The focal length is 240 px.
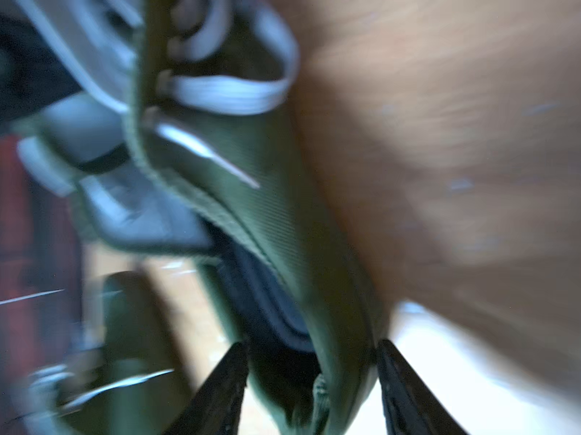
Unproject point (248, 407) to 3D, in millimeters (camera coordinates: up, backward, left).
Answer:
(-141, -196, 32)

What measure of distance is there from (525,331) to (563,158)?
5.9cm

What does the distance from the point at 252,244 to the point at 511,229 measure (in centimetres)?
10.0

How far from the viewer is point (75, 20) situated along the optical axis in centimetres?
8.5

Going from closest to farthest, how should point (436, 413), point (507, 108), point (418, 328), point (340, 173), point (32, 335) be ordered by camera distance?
point (436, 413), point (507, 108), point (418, 328), point (340, 173), point (32, 335)

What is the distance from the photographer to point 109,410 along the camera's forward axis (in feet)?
0.719

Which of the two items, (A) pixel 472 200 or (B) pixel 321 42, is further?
(B) pixel 321 42

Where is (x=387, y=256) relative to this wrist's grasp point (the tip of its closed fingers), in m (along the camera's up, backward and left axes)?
(0.032, -0.021, -0.042)

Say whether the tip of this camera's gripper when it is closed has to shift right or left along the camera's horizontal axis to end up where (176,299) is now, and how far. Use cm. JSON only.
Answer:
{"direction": "left", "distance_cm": 12.5}

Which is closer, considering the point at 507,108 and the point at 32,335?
the point at 507,108

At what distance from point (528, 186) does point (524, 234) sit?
16 mm

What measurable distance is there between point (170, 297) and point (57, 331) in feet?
1.589

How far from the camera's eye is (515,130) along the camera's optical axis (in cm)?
8.3

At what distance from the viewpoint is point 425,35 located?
9.9cm

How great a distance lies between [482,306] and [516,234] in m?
0.029

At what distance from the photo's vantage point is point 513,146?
0.275 ft

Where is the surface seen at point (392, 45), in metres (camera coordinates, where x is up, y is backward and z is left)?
(0.073, -0.108, -0.046)

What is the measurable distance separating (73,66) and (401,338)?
0.545 feet

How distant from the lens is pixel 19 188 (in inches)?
18.62

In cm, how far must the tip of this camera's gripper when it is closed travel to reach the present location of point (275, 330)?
4.7

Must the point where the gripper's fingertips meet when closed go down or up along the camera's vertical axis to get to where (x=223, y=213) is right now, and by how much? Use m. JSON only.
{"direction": "up", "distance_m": 0.052}

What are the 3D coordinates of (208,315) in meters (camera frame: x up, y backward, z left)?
(-0.083, -0.227, 0.073)

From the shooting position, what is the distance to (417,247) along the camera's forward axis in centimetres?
10.7

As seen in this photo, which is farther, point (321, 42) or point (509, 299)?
point (321, 42)

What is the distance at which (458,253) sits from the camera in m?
0.097

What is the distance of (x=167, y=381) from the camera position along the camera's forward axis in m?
0.237

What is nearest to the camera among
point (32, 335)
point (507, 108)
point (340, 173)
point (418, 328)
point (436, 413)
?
point (436, 413)
